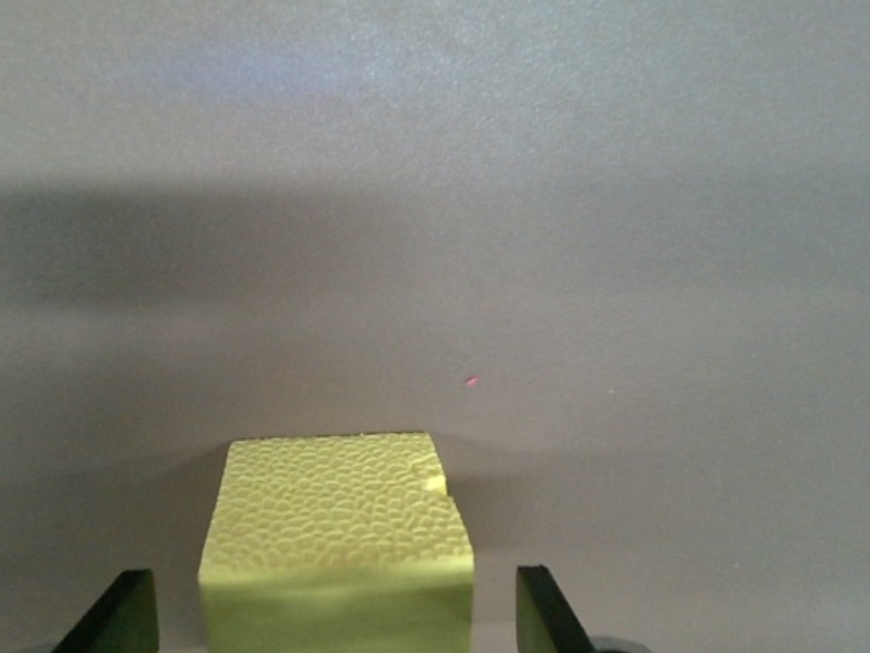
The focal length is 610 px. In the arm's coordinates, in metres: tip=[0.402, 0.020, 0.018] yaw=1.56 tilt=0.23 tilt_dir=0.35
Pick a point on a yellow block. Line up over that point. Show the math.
Yellow block: pixel (336, 574)
Where the gripper would land: (336, 574)
Offset right in the picture: about 0.000 m
Offset up in the picture: about 0.027 m
Picture right, in the arm's axes = (cos(yaw), sin(yaw)) = (cos(1.56), sin(1.56)) = (0.011, 1.000)
Picture up, in the arm's axes = (-sin(yaw), cos(yaw)) = (-1.000, 0.011)
Move = offset right * picture right + offset up * picture up = 0.000 * (0.011, 1.000) + 0.027 * (-1.000, 0.011) = (-0.027, 0.000) m
New position = tip + move = (0.402, 0.020) + (-0.027, 0.000) = (0.375, 0.020) m
Distance to move = sqrt((-0.027)^2 + 0.000^2) = 0.027 m
Lined up before moving (within 0.02 m)? 0.027 >= 0.02, so no
